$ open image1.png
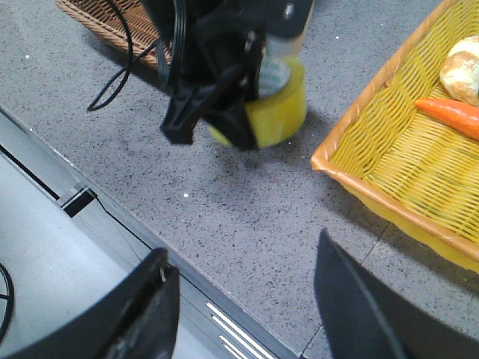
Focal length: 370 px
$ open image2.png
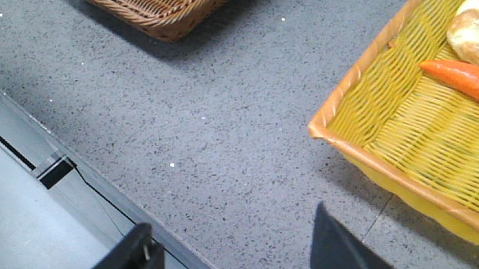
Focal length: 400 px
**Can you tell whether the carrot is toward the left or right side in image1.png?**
right

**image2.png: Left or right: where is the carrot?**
right

